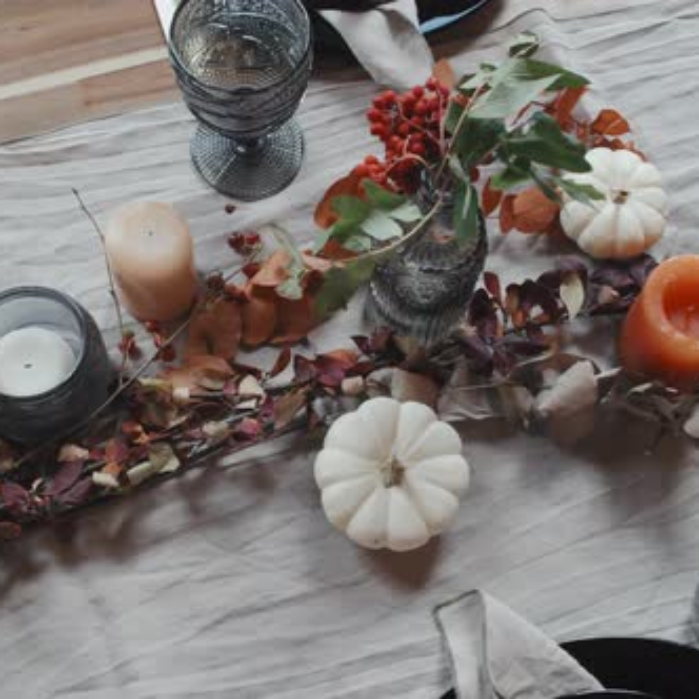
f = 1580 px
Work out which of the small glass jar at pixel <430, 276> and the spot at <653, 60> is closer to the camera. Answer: The small glass jar at pixel <430, 276>
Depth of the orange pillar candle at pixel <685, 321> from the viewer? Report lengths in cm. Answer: 92 centimetres
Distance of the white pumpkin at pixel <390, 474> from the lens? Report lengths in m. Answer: 0.88 metres
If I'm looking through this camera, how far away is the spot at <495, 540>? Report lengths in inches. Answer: 36 inches
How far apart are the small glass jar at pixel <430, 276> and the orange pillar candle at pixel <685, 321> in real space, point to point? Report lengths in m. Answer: 0.15 metres
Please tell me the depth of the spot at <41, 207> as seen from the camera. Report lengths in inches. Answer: 40 inches
